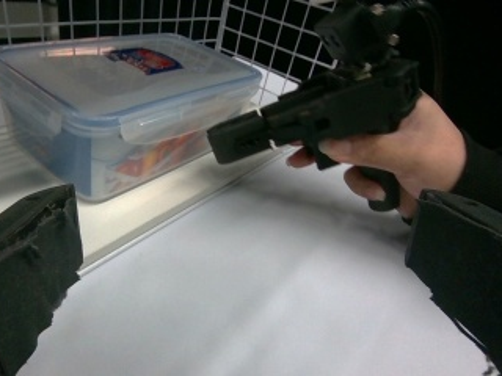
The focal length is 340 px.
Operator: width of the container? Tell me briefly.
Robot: Around 0.185 m, I'd say.
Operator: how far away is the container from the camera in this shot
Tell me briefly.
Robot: 0.219 m.
